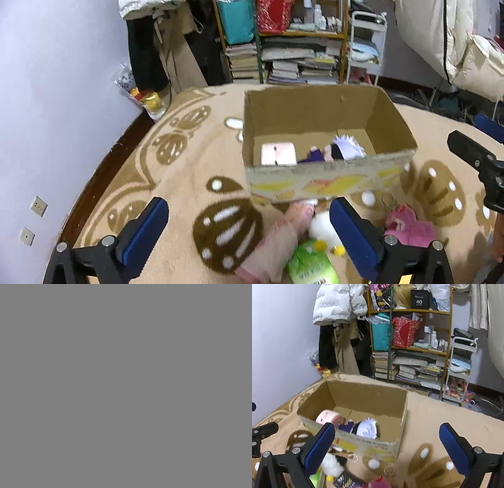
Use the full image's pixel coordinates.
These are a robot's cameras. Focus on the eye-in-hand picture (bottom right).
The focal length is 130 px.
What's the camera's distance to the open cardboard box at (355, 399)?
a) 361mm b) 682mm c) 191mm
=> a) 361mm
What's the camera's distance to the spot at (452, 432)?
a) 39mm b) 10mm c) 20mm d) 79mm
=> d) 79mm
What's the camera's distance to the spot at (470, 344)?
a) 423mm b) 273mm c) 1010mm d) 653mm
=> d) 653mm
What's the camera's distance to the spot at (399, 323)?
a) 1766mm b) 888mm
=> b) 888mm
What's the camera's distance to the plush doll at (365, 428)?
a) 276mm b) 488mm c) 864mm
=> a) 276mm
What's the camera's distance to the spot at (397, 475)?
a) 434mm b) 221mm
=> b) 221mm
